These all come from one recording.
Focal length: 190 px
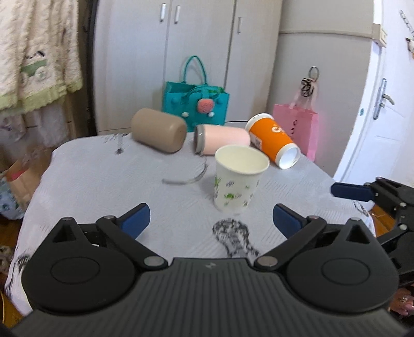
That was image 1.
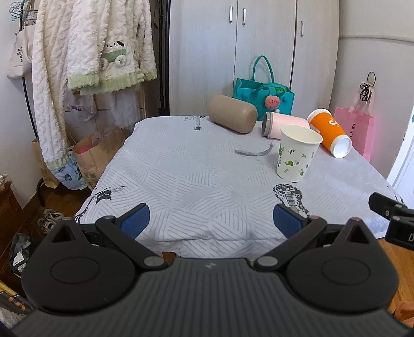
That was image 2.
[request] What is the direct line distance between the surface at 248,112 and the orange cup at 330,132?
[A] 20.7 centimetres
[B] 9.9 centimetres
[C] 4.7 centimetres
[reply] A
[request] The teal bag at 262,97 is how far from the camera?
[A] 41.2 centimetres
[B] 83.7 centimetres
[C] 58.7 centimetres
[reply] B
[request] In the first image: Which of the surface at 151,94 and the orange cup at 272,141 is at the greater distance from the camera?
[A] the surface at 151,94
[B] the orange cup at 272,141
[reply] A
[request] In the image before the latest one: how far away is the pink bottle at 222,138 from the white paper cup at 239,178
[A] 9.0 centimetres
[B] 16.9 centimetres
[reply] B
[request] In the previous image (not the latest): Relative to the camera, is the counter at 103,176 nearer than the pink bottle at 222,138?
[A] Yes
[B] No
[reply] A
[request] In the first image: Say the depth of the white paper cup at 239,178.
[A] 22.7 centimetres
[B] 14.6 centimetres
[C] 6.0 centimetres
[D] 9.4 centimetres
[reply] A
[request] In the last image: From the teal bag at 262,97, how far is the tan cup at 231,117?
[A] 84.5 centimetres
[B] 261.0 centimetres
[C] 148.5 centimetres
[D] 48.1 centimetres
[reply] D
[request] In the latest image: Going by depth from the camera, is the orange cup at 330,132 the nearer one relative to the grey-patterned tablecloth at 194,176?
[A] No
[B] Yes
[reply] A
